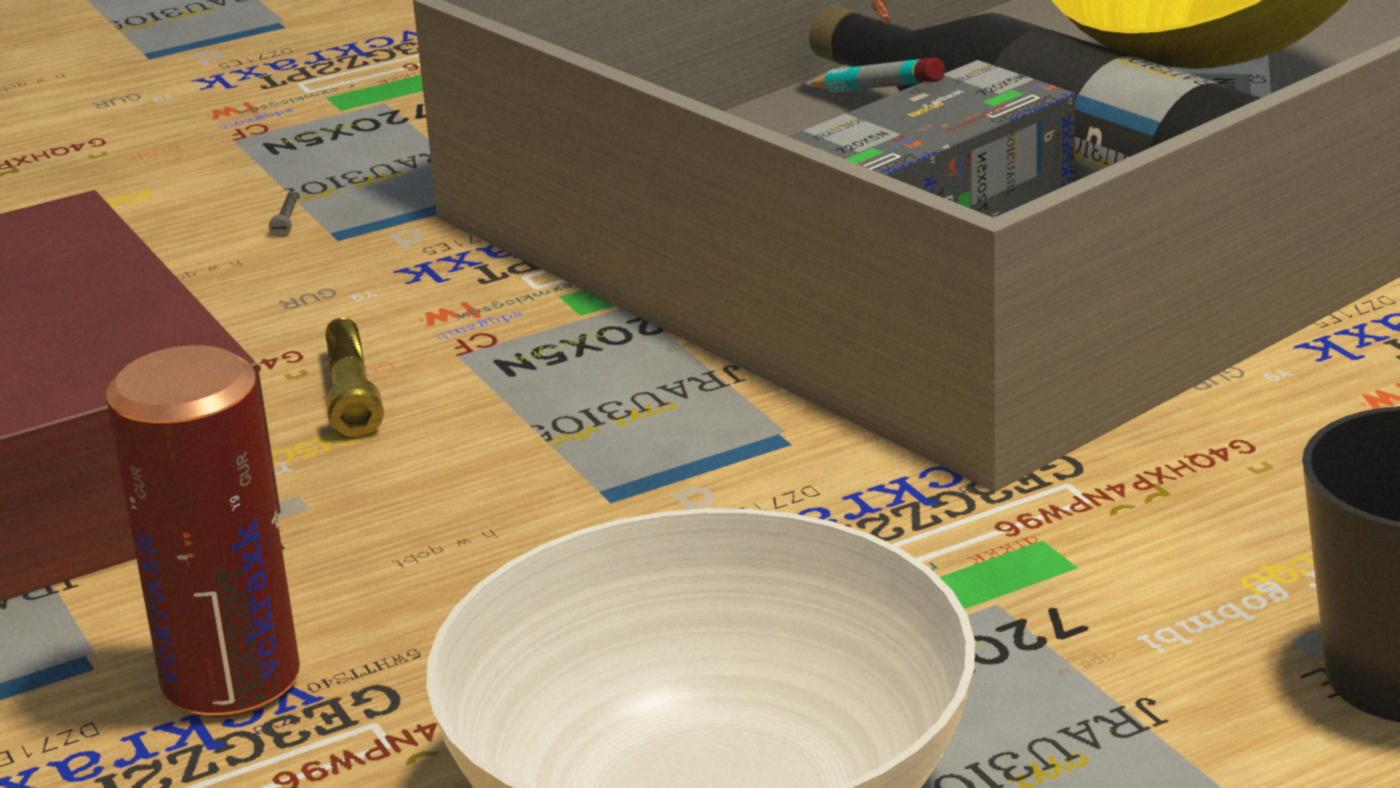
In this image, the depth of the spot at pixel (425, 140) is roughly 146 centimetres.
In the real scene, the spot at pixel (182, 749) and the spot at pixel (434, 147) are separated by 46 centimetres, point to point.
Judging by eye, the bolt @ (350, 384) is 116 centimetres from the camera.
